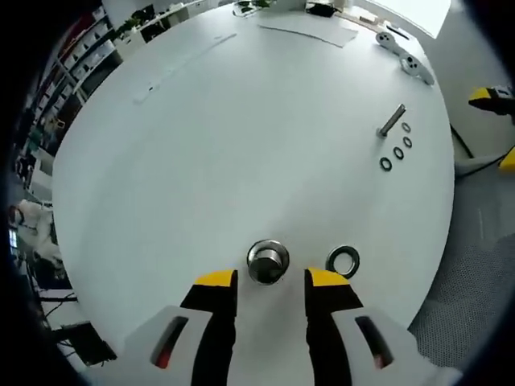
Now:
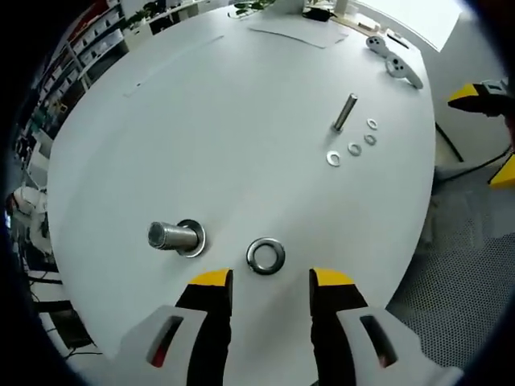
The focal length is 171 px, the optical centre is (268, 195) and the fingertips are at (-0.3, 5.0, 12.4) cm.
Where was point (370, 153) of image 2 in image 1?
[409, 155]
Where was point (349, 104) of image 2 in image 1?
[398, 113]
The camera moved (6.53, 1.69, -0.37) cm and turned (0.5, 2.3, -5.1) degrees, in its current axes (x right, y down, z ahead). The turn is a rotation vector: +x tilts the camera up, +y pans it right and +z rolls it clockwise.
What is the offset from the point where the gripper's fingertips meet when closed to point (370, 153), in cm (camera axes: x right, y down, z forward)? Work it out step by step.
Same point in image 1: (409, 155)
Lens distortion: too large to triangulate
Estimated depth ≈ 18.7 cm
Right of the camera ≈ 13.1 cm
Down from the camera ≈ -5.4 cm
Offset = (right, down, depth) − fingertips = (13.1, -5.4, 18.7) − (-0.3, 5.0, 12.4) = (13.4, -10.4, 6.3) cm
If I closed now, would that point be between the fingertips? no
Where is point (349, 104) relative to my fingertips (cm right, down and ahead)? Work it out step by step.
Same point in image 1: (398, 113)
Lens distortion: too large to triangulate
Estimated depth ≈ 14.7 cm
Right of the camera ≈ 8.6 cm
Down from the camera ≈ -9.7 cm
Offset = (right, down, depth) − fingertips = (8.6, -9.7, 14.7) − (-0.3, 5.0, 12.4) = (8.9, -14.7, 2.3) cm
If I closed now, would that point be between the fingertips? no
